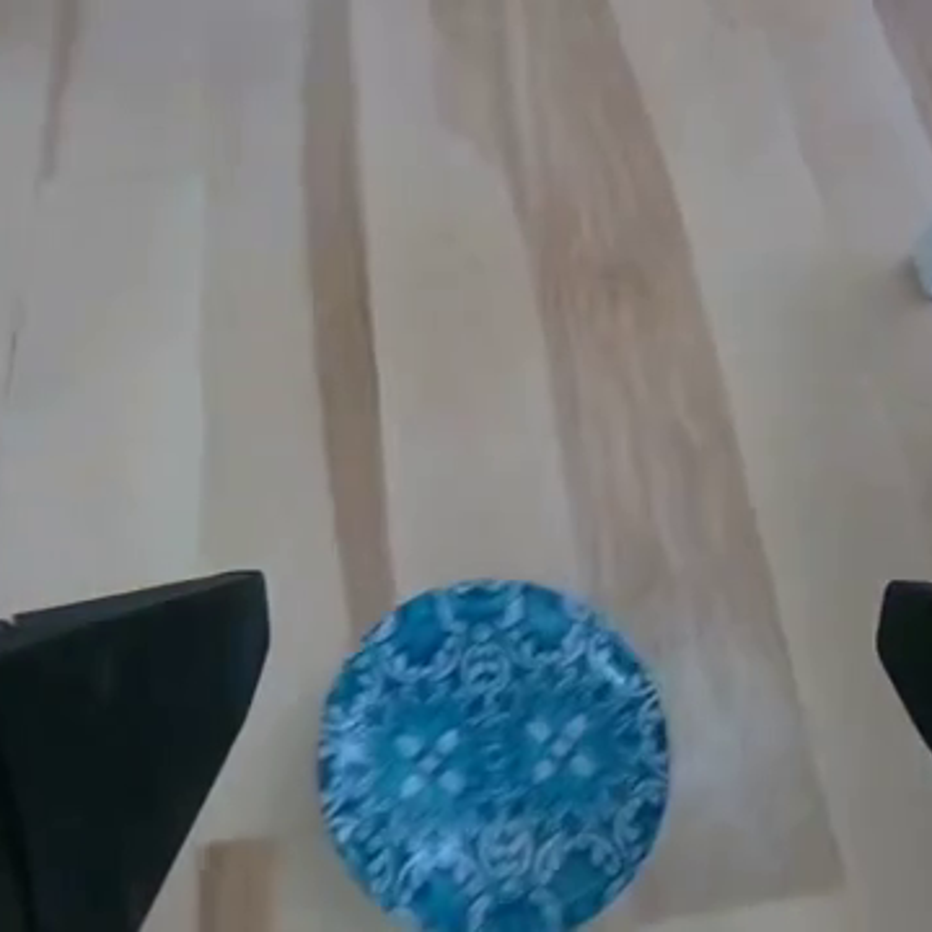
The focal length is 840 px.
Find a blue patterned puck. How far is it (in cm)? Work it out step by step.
Location: (493, 752)
Edges: (322, 755), (666, 755)
Span in pixels = 666 − 322 = 344 px
Physical span ≈ 6.0 cm
Distance = focal length × physical span ÷ span in pixels = 840 × 6.0 ÷ 344 = 14.7 cm
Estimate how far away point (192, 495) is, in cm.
20.5
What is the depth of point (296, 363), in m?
0.221
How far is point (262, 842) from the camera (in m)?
0.176
